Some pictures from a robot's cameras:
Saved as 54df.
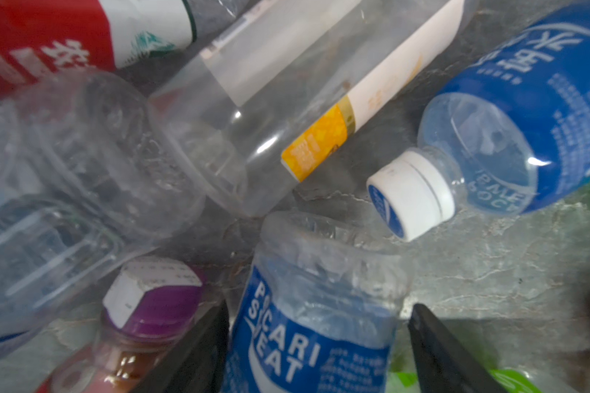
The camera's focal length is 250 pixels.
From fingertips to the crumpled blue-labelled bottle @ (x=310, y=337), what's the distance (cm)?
2.6
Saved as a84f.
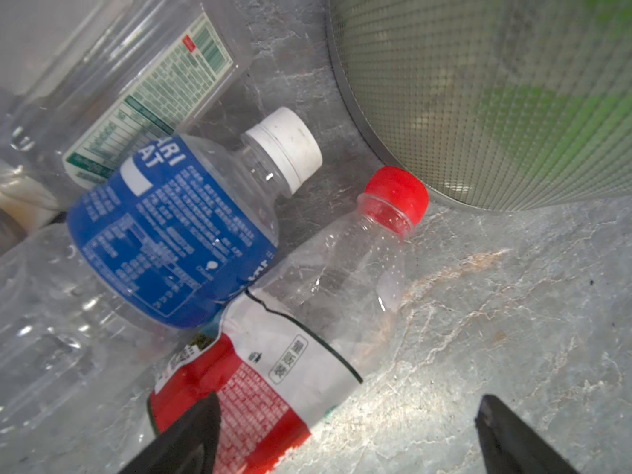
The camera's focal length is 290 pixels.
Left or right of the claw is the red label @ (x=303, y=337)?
left
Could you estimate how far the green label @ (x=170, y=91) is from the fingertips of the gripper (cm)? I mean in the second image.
12.9
